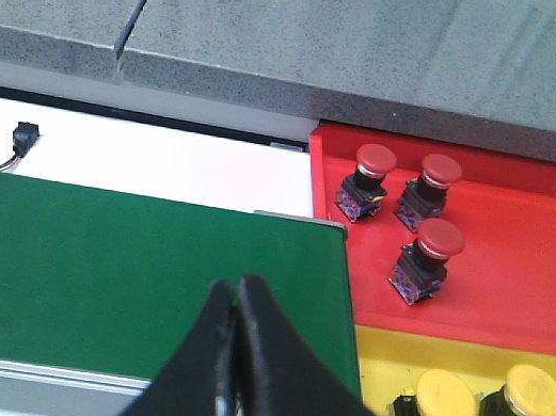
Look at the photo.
If this image were projected onto a see-through screen, is the red button at (441, 239) on the right or left for viewers on the projector's side?
Answer:
Right.
To bring the yellow tray at (393, 356) to the middle of the view, should the viewport pan left or right?
Answer:
Right.
If this photo were cropped to just its left half, would most of the yellow tray at (393, 356) survive the crop?
Answer:
No.
